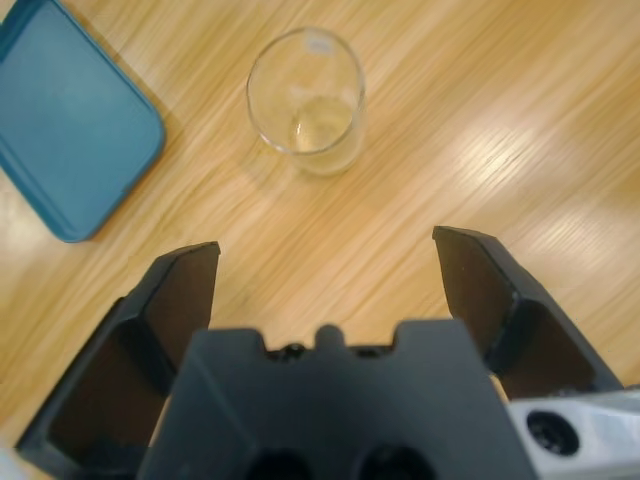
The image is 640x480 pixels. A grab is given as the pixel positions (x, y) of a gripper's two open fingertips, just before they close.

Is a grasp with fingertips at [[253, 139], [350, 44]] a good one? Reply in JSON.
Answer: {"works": true}

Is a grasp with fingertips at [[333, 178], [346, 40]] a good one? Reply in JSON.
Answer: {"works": true}

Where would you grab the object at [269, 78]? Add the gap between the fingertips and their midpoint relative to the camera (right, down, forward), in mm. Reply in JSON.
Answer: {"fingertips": [[252, 136], [366, 62]], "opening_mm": 90, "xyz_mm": [-13, -108, 202]}

